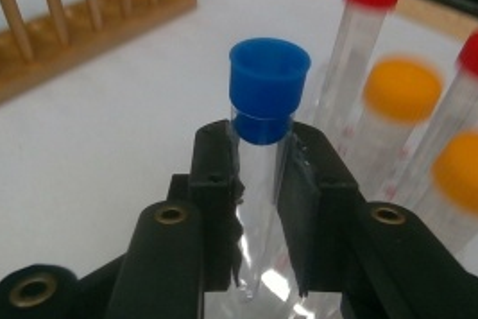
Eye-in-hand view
Figure out the length of the blue cap located at (269, 60). Answer in cm. Just the number. 1.9
From this photo, how wide is the blue cap located at (269, 60) in cm? Just the number. 1.2
